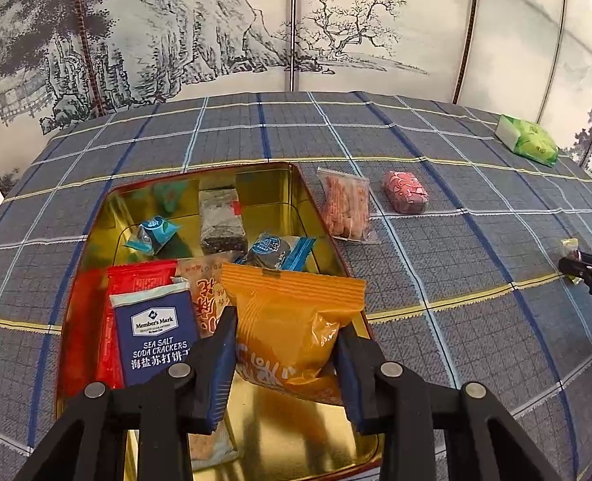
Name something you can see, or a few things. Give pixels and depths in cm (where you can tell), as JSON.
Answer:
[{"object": "cracker pack", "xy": [158, 336], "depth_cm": 15.2}, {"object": "clear pouch", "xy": [347, 206]}, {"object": "orange snack bag", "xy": [293, 317], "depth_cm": 9.9}, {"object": "pink packet", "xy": [406, 192], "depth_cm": 27.5}, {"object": "gold tin", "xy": [288, 454], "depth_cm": 13.7}]

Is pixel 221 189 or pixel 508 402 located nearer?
pixel 508 402

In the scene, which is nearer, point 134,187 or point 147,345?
point 147,345

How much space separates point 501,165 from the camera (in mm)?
400

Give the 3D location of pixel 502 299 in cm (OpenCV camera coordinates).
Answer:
(19.1, 5.4, 21.5)

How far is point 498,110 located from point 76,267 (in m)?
1.146

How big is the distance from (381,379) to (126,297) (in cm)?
16.4

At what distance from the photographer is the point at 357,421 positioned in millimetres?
64

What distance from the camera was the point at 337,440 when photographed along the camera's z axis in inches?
5.65

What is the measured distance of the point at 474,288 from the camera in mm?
224

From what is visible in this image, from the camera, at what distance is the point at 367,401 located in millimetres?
67

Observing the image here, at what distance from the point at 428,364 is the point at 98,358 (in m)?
0.230

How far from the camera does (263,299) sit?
4.20 inches

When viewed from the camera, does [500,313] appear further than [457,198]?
No

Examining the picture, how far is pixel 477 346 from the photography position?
0.185 m

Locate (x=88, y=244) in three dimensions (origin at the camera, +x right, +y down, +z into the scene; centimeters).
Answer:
(-15.4, 0.3, 17.7)

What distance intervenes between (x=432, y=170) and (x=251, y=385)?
340 mm

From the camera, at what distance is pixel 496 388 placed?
6.27 inches
